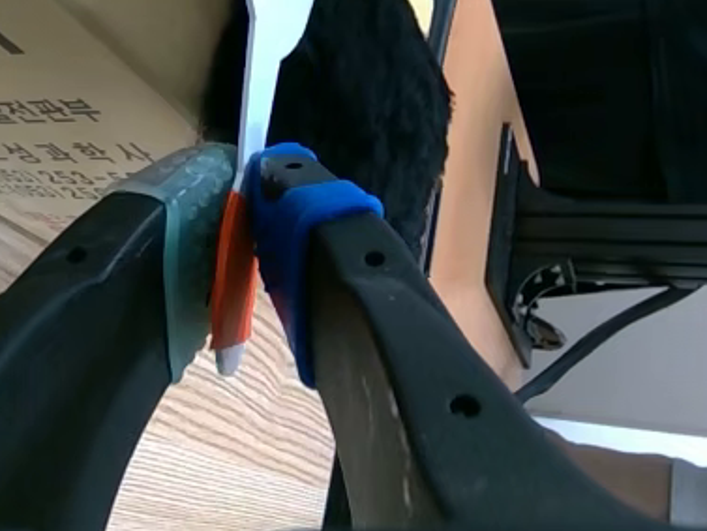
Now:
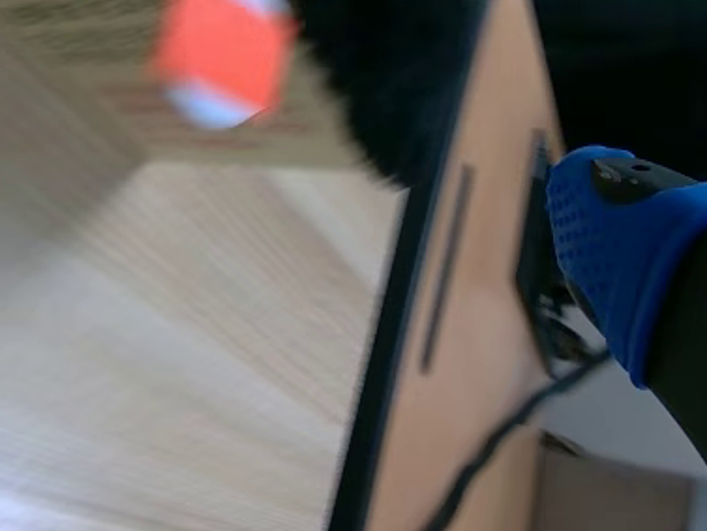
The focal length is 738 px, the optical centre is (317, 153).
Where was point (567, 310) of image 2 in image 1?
[538, 302]
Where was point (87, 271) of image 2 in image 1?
hidden
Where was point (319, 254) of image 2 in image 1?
hidden
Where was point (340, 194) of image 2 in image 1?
hidden
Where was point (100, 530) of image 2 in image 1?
out of view
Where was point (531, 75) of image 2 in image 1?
[497, 67]
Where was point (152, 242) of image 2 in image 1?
hidden
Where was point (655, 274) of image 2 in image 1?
on the gripper
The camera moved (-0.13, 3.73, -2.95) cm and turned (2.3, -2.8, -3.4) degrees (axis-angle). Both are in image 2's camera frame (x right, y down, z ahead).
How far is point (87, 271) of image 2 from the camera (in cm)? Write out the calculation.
Match in image 1: hidden, so can't triangulate
Depth by eye ≈ 25.6 cm
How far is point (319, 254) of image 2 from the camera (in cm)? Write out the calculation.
Match in image 1: hidden, so can't triangulate
Depth by eye ≈ 40.1 cm
